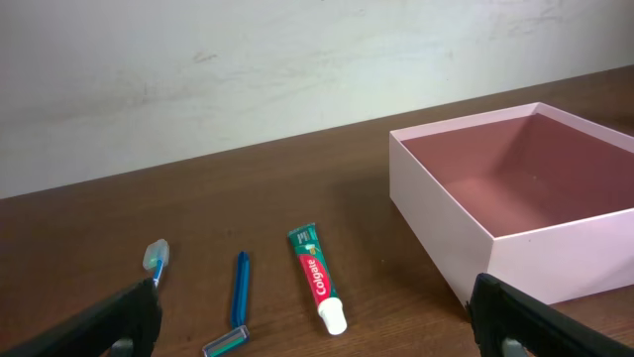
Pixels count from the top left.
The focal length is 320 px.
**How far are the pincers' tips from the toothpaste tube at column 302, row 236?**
26.7 cm

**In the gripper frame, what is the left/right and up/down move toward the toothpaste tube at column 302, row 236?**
left 1.7 cm / down 14.4 cm

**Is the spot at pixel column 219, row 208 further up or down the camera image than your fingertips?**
up

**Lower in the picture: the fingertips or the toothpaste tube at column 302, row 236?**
the fingertips

